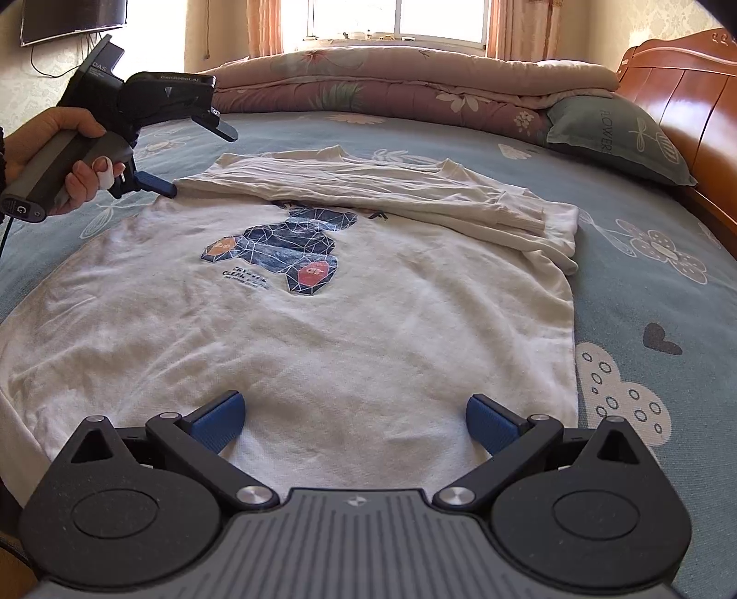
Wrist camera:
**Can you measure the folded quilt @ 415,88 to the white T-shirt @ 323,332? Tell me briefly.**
approx 89.8 centimetres

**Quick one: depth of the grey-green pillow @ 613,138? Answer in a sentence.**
I'd estimate 55.4 centimetres.

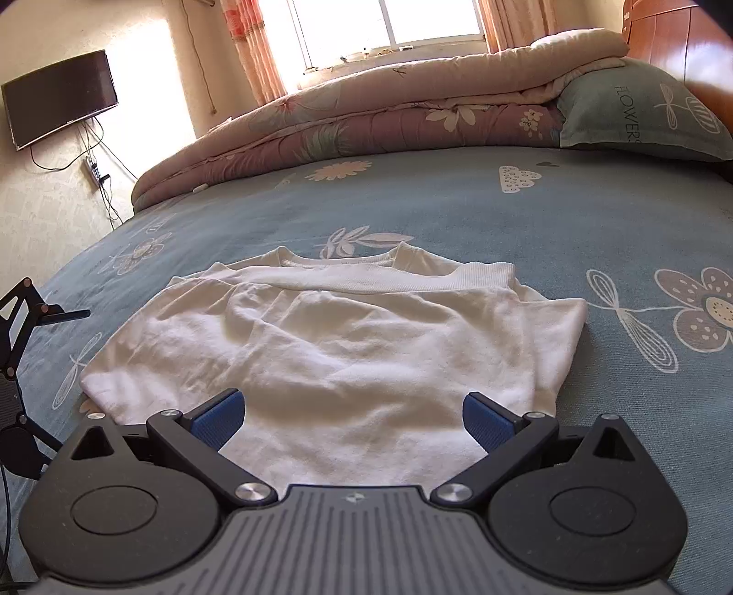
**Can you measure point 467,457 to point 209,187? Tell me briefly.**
approx 114.4 centimetres

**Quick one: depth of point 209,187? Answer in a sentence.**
I'd estimate 102.3 centimetres.

